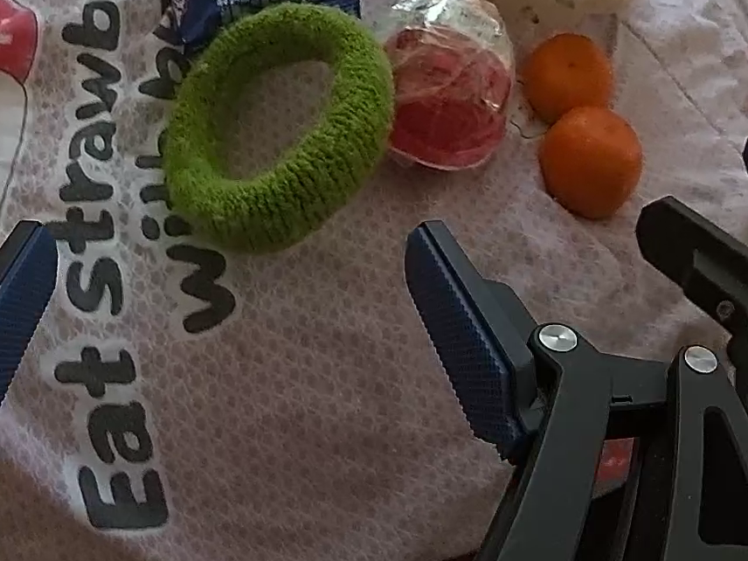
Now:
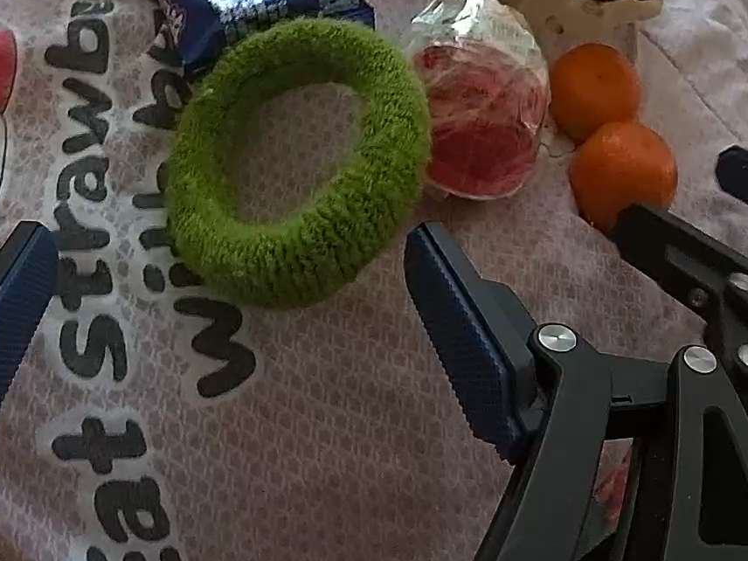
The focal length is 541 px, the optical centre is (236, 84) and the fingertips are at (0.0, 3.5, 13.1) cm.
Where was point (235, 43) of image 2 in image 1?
[229, 24]
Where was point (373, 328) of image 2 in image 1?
[342, 280]
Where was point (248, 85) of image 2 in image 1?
[239, 61]
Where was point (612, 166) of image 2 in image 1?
[575, 146]
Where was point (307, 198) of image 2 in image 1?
[282, 158]
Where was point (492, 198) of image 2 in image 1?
[456, 169]
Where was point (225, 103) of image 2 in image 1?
[217, 77]
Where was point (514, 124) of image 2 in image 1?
[474, 101]
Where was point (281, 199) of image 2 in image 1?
[266, 163]
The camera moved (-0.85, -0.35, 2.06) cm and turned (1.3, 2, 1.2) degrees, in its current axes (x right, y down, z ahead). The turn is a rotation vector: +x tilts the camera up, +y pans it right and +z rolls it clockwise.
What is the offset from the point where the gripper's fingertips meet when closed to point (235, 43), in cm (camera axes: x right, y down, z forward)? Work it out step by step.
Match in image 1: (229, 24)
Lens distortion: small
With the camera's turn undone = (229, 24) rotated by (-1.3, -2, -1.2) degrees = (209, 37)
Disparity in x = 209 - 235 = -26 px
Pixels from centre = 209 - 236 = -27 px
Depth = (focal length × move right - pixels from centre × move ahead) / disparity = (541 × (-0.85) - (-27) × 2.06) / (-26) = (-459.85 - (-55.62)) / (-26) = -404.23 / (-26) = 15.5 cm
Right of the camera = (x - centre x) × depth / focal length = (235 - 236) × 15.5 / 541 = 0.0 cm
Down from the camera = (y - centre y) × depth / focal length = (43 - 84) × 15.5 / 541 = -1.2 cm
From the fingertips = (right, down, depth) - fingertips = (0.0, -1.2, 15.5) - (0.0, 3.5, 13.1) = (0.0, -4.7, 2.4) cm
Would closing now pinch that exact spot? no
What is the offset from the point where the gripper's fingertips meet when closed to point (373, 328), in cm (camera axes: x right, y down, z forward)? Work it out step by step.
Match in image 1: (342, 280)
Lens distortion: too large to triangulate
Estimated depth ≈ 12.5 cm
Right of the camera ≈ 3.5 cm
Down from the camera ≈ 6.2 cm
From the fingertips = (right, down, depth) - fingertips = (3.5, 6.2, 12.5) - (0.0, 3.5, 13.1) = (3.5, 2.7, -0.6) cm
Would closing now pinch that exact spot? no
